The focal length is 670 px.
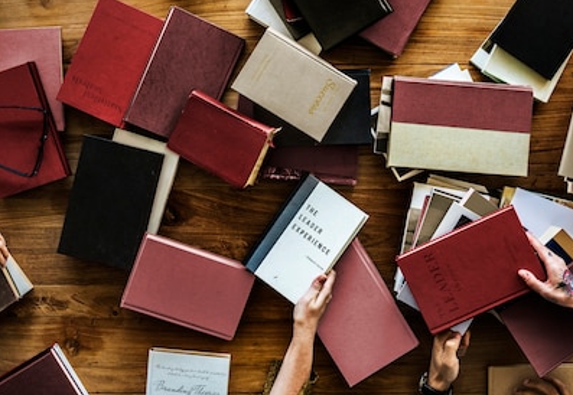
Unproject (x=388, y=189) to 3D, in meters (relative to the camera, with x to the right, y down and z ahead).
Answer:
(0.26, -0.02, 1.71)

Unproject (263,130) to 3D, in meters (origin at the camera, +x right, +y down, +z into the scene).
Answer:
(-0.05, -0.16, 1.56)

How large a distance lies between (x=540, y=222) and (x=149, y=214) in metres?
0.96

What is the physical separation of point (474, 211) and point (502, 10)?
521mm

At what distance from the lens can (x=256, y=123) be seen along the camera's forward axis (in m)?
1.58

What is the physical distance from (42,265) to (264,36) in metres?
0.83

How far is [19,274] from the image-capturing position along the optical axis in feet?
5.73

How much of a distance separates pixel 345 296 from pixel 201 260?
1.21ft

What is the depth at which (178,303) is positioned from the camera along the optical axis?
1692 millimetres

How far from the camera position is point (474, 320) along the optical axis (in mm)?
1733

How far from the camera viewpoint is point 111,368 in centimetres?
179

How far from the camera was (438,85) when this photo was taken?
1570mm

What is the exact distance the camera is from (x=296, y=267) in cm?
166

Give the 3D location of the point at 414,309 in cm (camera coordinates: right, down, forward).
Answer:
(33, 28, 172)

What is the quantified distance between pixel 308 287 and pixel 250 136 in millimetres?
398

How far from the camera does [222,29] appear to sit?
1.63m

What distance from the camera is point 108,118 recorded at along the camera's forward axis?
1.67 m

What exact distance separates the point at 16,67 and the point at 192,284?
68cm
